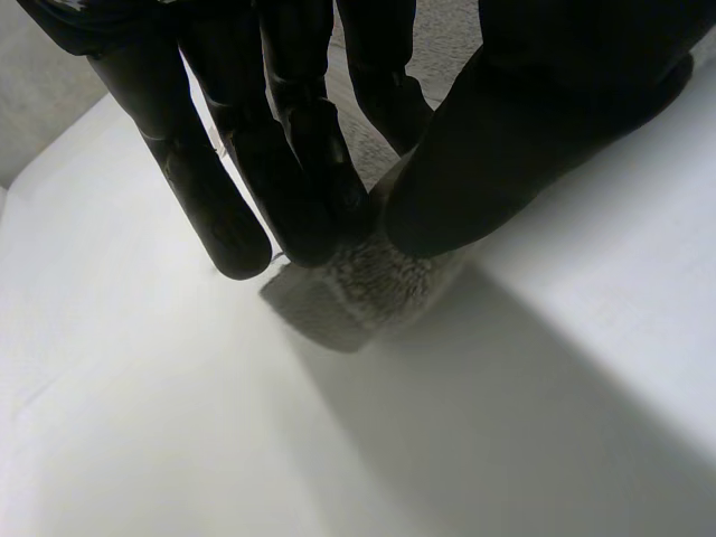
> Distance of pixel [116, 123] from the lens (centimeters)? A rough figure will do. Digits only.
58
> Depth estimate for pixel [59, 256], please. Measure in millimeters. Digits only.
447
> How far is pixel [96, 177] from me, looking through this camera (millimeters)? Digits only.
516
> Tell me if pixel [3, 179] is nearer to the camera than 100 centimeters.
Yes.
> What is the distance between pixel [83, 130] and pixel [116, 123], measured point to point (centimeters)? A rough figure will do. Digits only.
9
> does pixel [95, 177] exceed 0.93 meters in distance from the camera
No.
